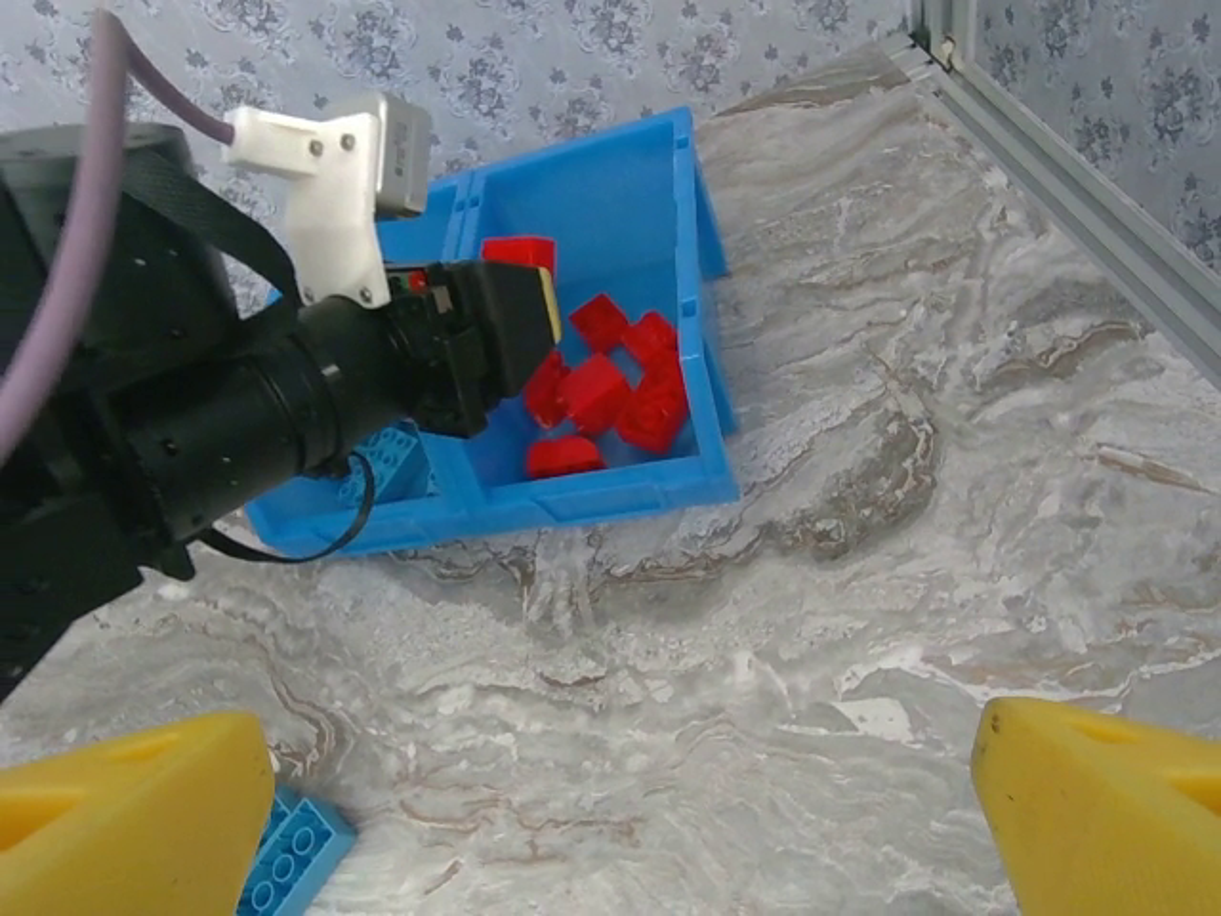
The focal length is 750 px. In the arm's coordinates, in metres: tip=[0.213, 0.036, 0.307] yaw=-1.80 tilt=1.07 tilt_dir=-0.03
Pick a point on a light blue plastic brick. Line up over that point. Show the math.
Light blue plastic brick: at (308, 838)
Where the gripper would land: (854, 888)
Offset right in the picture ≈ -0.282 m
Offset up in the picture ≈ 0.033 m
Picture right, in the arm's axes = (cos(yaw), sin(yaw)) = (cos(-1.80), sin(-1.80)) = (-0.227, -0.974)
Picture up, in the arm's axes = (-sin(yaw), cos(yaw)) = (0.974, -0.227)
Move = offset right × picture right + offset up × picture up = -0.282 × (-0.227, -0.974) + 0.033 × (0.974, -0.227) = (0.096, 0.267) m
Target = tip + move = (0.213, 0.036) + (0.096, 0.267) = (0.309, 0.303) m
Length of the move = √(0.096² + 0.267²) = 0.284 m
Lined up before the move (within 0.02 m)? 0.284 ≥ 0.02, so no
